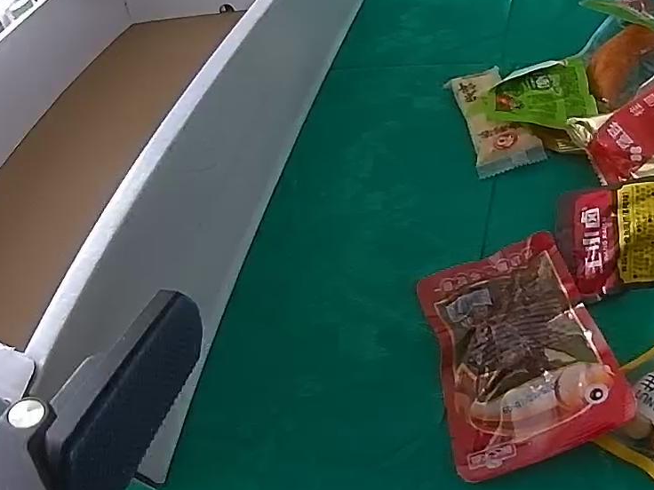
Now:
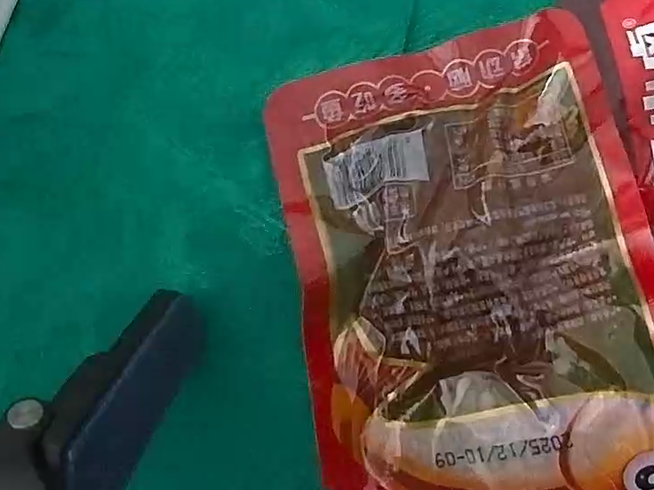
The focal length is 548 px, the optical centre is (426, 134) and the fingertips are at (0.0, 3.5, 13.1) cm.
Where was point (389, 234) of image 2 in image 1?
[477, 325]
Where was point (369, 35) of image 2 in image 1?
[461, 253]
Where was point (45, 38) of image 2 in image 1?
[280, 249]
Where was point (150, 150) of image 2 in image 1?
[351, 301]
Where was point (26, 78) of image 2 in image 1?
[270, 267]
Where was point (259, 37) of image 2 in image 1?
[406, 254]
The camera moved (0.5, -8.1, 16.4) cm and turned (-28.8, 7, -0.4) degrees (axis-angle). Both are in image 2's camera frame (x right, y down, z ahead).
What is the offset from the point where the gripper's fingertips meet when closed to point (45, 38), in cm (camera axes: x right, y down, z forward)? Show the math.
Same point in image 1: (280, 249)
Lens distortion: too large to triangulate
Depth by eye ≈ 15.4 cm
Right of the camera ≈ -13.2 cm
Down from the camera ≈ -3.3 cm
From the fingertips = (right, down, depth) - fingertips = (-13.2, -3.3, 15.4) - (0.0, 3.5, 13.1) = (-13.2, -6.8, 2.3) cm
Would closing now pinch that exact spot? no
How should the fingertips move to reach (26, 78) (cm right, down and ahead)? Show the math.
Same point in image 1: (270, 267)
Lens distortion: too large to triangulate
Depth by eye ≈ 14.9 cm
Right of the camera ≈ -13.6 cm
Down from the camera ≈ -1.9 cm
From the fingertips = (right, down, depth) - fingertips = (-13.6, -1.9, 14.9) - (0.0, 3.5, 13.1) = (-13.6, -5.4, 1.8) cm
Would closing now pinch that exact spot? no
